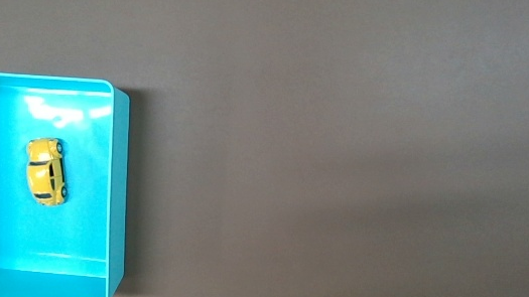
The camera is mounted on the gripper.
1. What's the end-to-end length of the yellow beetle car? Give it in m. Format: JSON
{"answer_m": 0.101}
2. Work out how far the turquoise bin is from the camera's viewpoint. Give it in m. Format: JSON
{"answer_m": 0.638}
